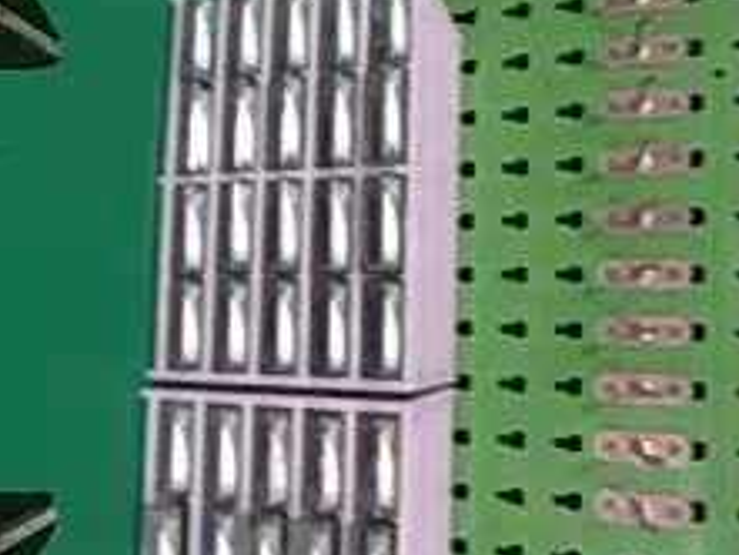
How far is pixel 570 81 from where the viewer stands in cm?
64.0

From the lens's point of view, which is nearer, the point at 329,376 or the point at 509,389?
the point at 329,376

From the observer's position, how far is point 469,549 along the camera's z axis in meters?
0.630

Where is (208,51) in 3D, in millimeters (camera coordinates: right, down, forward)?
(-129, -182, 584)

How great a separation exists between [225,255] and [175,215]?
5.7 centimetres

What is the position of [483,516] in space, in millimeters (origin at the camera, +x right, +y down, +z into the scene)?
(100, 210, 631)

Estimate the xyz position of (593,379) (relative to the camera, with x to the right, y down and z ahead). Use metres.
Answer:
(0.191, 0.087, 0.611)

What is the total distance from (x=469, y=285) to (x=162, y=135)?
29.3 cm

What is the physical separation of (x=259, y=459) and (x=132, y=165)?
0.800ft

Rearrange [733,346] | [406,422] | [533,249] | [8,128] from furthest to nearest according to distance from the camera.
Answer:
[533,249] → [733,346] → [406,422] → [8,128]

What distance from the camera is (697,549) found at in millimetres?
574

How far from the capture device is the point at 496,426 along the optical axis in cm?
63.4

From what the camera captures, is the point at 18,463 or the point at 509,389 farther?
the point at 509,389

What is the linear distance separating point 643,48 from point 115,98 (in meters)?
0.440

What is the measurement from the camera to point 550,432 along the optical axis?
0.619m

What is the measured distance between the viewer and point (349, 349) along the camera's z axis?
1.730ft

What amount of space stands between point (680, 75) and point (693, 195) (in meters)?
0.105

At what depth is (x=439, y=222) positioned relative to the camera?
598 millimetres

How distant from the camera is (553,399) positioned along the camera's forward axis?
0.621m

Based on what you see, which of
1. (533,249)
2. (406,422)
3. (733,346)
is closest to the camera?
(406,422)

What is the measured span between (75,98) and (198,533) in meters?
0.322

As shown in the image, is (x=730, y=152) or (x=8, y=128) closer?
(x=8, y=128)

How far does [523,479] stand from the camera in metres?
0.622
